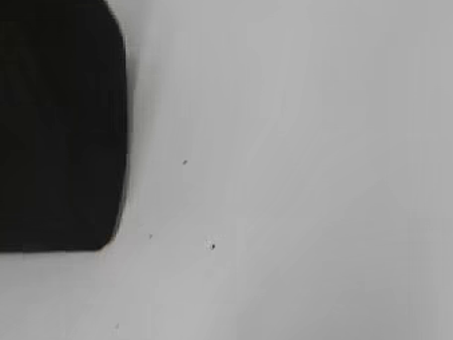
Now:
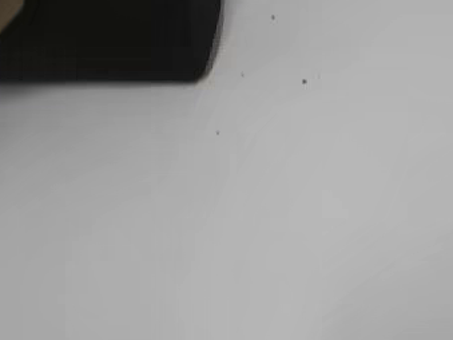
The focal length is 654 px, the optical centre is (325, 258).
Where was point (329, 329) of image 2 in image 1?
out of view
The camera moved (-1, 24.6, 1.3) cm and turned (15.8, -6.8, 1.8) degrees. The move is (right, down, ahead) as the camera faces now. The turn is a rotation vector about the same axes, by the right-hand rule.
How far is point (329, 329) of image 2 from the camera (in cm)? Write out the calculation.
In image 1: out of view, so can't triangulate
Depth ~ 33.5 cm
